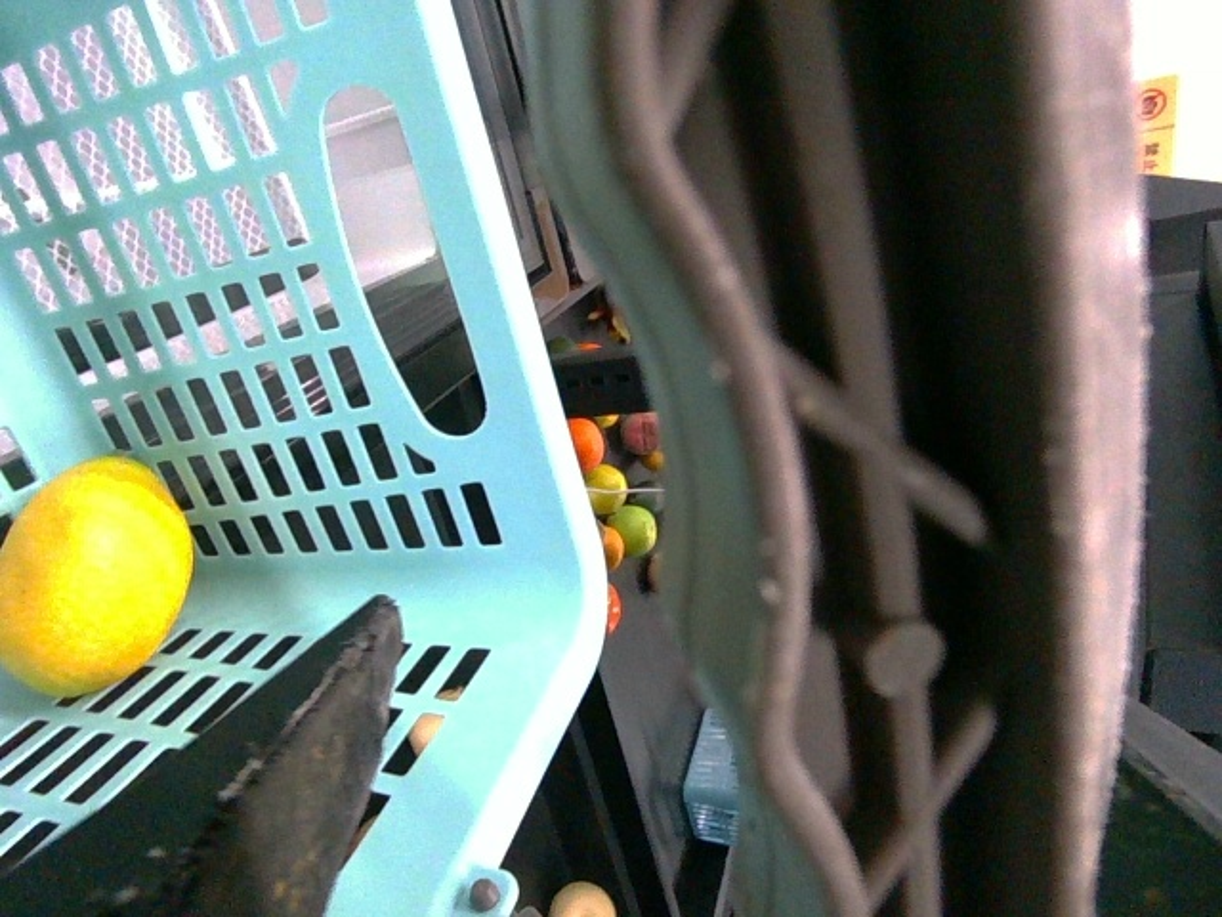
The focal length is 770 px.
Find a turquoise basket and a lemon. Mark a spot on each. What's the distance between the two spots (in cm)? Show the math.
Turquoise basket: pixel (266, 381), depth ≈ 26.0 cm
Lemon: pixel (84, 575), depth ≈ 24.5 cm
Gap in the image plane ≈ 8.4 cm
Depth gap = 26.0 − 24.5 = 1.5 cm
Total distance = √(gap in the image plane² + depth gap²) = √(8.4² + 1.5²) = 8.5 cm
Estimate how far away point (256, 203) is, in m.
0.23
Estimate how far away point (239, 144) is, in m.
0.22
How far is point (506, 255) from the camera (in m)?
0.23
